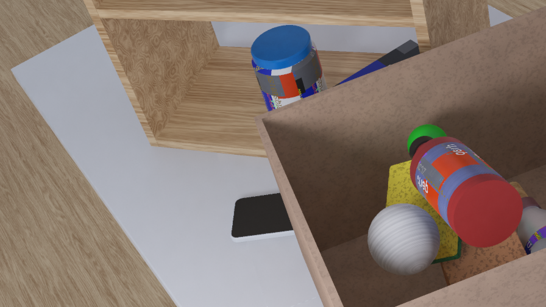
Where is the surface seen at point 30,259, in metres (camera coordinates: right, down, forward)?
(-0.655, 0.285, 2.476)

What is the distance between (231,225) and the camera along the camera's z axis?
1.145 meters

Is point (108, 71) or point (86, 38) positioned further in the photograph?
point (86, 38)

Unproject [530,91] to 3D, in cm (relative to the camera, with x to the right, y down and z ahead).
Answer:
(28.4, -6.8, 101.4)

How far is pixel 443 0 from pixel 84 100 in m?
0.657

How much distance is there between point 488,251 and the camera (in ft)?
2.914

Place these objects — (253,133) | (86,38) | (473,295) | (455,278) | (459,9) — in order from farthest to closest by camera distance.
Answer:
(86,38) > (253,133) > (459,9) > (455,278) > (473,295)

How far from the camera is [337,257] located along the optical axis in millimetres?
1068

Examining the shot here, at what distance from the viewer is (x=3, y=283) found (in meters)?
2.433

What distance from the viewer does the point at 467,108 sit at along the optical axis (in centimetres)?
100.5

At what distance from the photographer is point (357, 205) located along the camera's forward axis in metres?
1.051

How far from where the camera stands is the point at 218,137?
1269mm

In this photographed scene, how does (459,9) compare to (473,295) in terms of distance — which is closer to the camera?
(473,295)

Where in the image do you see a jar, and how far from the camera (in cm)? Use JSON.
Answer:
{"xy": [286, 66], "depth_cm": 118.4}

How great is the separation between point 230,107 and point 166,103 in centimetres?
9.3

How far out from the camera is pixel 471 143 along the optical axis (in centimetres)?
103.9

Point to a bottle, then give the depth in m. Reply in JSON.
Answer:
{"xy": [465, 190], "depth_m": 0.765}

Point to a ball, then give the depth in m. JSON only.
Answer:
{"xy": [403, 239], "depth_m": 0.820}

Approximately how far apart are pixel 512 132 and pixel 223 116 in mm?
430

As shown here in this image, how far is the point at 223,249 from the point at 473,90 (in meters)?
0.361
